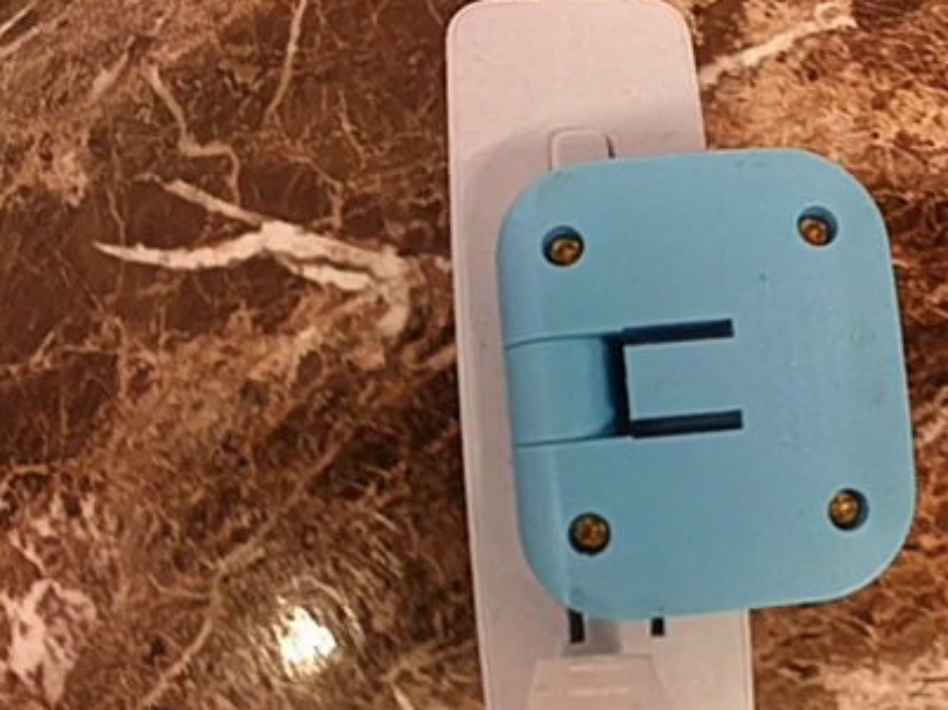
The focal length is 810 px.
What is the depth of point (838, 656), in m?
0.15
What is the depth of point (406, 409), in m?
0.16
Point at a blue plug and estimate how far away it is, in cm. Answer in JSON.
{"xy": [711, 423], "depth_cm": 10.6}
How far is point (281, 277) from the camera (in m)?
0.16
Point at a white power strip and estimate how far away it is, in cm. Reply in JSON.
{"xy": [557, 81], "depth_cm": 12.0}
